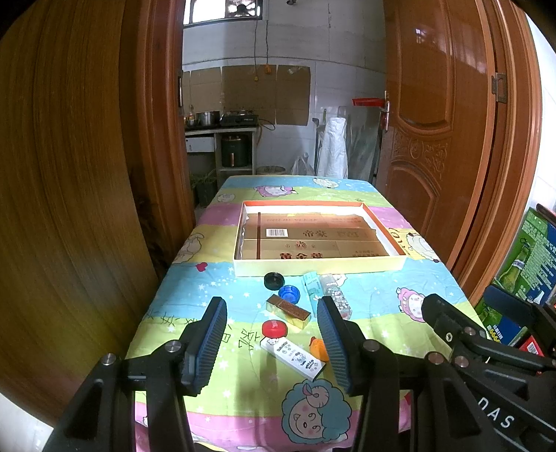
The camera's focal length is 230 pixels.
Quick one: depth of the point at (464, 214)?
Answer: 0.56 m
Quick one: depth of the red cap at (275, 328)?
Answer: 0.25 m
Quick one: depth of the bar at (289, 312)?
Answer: 0.27 m
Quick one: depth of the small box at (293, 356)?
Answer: 0.22 m
